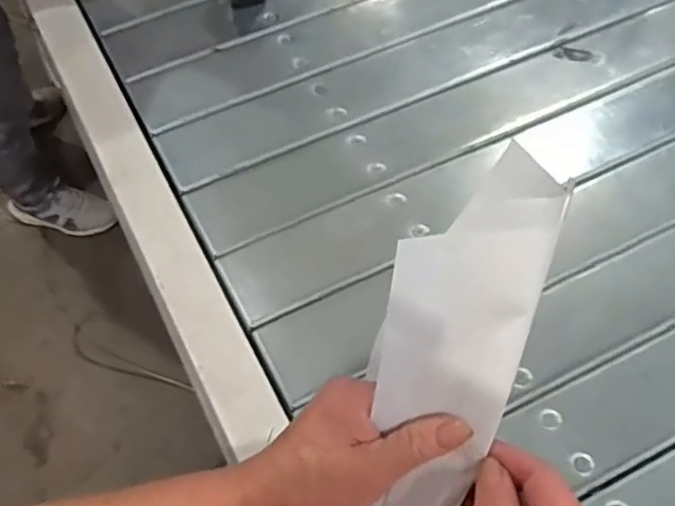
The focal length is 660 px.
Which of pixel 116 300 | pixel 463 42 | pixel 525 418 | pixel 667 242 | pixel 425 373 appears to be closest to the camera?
pixel 425 373

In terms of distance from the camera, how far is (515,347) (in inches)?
11.77

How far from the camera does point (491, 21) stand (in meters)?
0.966

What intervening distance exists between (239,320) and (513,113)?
484 millimetres

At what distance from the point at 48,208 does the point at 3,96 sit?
1.517 feet

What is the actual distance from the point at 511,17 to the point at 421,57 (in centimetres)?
16.2

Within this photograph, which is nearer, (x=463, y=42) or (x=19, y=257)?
(x=463, y=42)

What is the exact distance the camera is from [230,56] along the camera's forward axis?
3.054ft

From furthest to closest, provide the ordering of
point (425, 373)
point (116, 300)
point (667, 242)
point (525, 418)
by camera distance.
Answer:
point (116, 300) → point (667, 242) → point (525, 418) → point (425, 373)

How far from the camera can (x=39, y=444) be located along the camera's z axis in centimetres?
136.4

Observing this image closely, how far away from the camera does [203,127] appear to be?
0.858m

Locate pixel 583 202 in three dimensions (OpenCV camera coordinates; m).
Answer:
(0.312, -0.062, 0.869)

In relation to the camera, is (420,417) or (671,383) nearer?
(420,417)

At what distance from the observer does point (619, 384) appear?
27.36 inches

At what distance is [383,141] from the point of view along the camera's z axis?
864 millimetres

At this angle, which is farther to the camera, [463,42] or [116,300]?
[116,300]

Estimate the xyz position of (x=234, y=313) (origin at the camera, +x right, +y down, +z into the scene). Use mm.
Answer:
(-113, 67, 710)

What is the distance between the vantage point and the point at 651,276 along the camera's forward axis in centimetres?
79.9

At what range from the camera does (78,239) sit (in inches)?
61.99

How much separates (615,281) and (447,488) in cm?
51.9

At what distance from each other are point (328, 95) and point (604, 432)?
20.57 inches

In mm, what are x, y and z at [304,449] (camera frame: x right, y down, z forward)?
(-16, 94, 308)

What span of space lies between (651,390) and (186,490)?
550 mm
